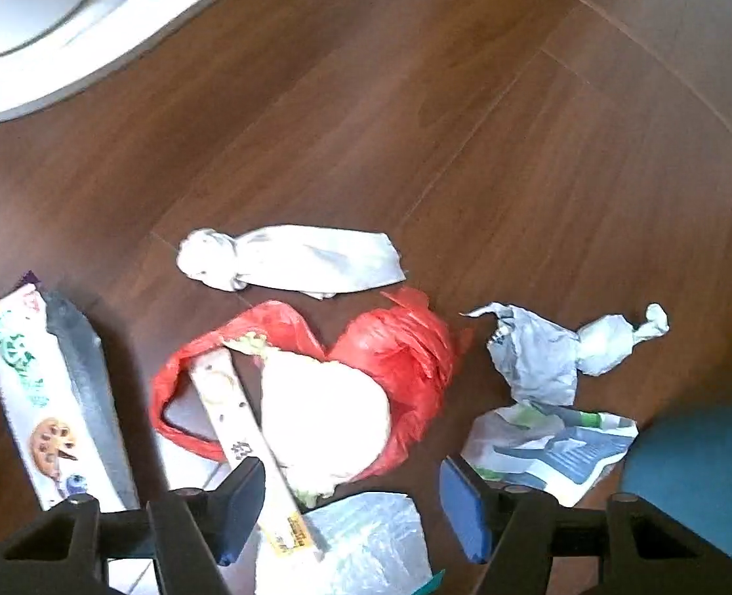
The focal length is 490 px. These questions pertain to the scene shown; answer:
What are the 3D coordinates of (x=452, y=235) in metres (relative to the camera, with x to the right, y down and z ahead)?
(0.066, -0.048, 0.371)

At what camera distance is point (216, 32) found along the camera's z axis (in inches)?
16.01

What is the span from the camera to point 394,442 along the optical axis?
0.953 feet

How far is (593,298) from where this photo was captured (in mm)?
377

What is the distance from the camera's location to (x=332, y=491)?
0.292m

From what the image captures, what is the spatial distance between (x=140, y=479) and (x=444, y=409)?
0.681 feet

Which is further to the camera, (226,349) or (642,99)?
(642,99)

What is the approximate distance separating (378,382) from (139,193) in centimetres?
22.7

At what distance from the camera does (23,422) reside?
23.6cm

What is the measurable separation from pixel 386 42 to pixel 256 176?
0.657ft

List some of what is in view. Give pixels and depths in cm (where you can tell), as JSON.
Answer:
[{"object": "flat paper stick", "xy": [254, 445]}, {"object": "red plastic bag", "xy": [399, 359], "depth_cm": 29.7}, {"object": "clear plastic wrapper", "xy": [359, 556]}]

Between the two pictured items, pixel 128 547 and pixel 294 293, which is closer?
pixel 128 547

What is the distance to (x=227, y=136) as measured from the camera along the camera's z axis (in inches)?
14.50

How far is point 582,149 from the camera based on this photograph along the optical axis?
0.432 metres

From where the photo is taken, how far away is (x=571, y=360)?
13.08 inches

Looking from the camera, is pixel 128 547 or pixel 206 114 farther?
pixel 206 114

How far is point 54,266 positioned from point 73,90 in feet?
0.579

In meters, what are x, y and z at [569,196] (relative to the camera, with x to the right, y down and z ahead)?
(0.181, -0.093, 0.408)
